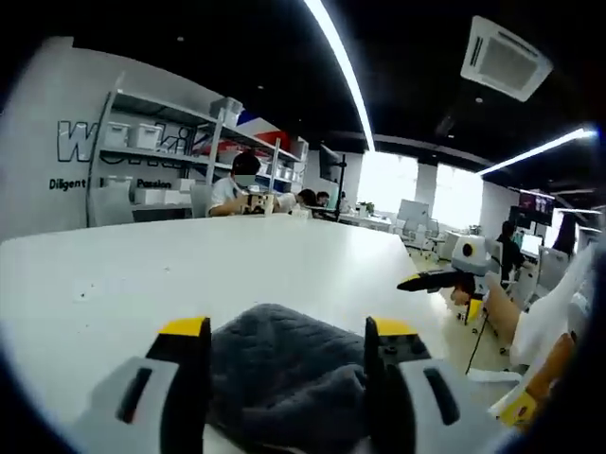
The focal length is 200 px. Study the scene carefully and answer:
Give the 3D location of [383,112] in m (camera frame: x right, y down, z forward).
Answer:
(1.691, -2.348, 3.262)

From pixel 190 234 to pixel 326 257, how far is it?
577 millimetres

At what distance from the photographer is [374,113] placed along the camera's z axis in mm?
3397

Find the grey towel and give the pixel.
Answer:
(284, 374)

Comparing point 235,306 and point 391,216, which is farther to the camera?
point 391,216

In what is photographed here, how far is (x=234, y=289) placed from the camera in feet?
1.33

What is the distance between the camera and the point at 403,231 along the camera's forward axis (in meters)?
4.68

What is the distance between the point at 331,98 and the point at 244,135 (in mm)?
1828

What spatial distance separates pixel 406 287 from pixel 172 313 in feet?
1.36

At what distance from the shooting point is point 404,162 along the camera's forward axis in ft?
16.26

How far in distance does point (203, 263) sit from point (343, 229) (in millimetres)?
1201

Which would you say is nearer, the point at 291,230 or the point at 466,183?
the point at 291,230

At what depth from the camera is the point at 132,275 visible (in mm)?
334

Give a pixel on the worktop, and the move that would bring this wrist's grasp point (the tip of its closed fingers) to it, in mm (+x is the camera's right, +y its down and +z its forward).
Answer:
[142, 274], offset (-368, 58, 231)

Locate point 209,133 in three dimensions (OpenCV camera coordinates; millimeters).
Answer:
(-1391, -1472, 2622)

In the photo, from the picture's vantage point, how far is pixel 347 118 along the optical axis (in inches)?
156.69

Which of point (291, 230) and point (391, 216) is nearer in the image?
point (291, 230)

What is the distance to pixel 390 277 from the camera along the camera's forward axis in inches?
23.48

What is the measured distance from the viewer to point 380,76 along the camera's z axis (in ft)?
7.14
